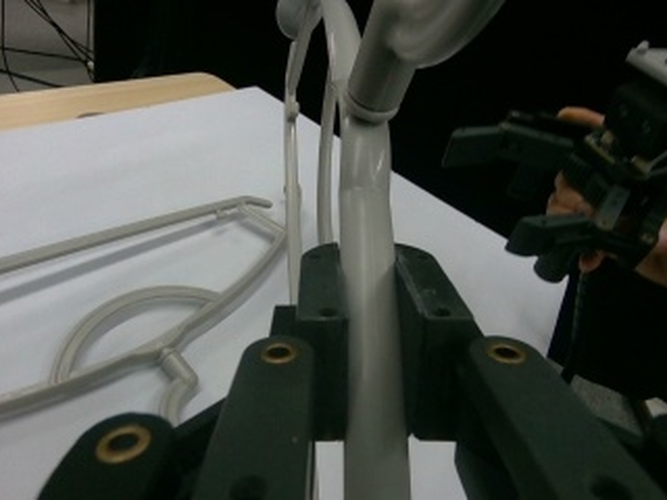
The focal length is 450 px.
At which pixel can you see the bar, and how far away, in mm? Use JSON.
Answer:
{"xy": [369, 313], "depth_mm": 93}

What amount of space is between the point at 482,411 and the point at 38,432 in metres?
0.25

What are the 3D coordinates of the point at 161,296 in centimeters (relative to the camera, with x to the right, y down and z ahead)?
(-12.2, 3.3, 32.0)

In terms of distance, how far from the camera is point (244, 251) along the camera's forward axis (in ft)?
1.29

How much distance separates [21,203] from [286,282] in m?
0.21

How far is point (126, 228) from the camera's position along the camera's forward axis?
355 mm

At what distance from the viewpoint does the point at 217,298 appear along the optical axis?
33.0cm

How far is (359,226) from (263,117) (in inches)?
20.79

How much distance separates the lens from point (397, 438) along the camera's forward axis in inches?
3.29

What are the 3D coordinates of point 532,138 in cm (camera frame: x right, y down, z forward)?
(12.8, -7.2, 29.2)

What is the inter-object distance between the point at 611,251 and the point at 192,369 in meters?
0.25

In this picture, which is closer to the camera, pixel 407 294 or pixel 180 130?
pixel 407 294

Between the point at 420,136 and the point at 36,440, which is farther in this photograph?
the point at 420,136

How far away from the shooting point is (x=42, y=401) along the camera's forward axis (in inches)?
9.57

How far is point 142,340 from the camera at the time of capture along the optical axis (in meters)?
0.29

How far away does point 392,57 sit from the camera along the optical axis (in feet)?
0.31

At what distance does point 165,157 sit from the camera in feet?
1.50

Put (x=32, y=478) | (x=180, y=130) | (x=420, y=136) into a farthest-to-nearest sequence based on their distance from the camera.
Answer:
(x=420, y=136) → (x=180, y=130) → (x=32, y=478)
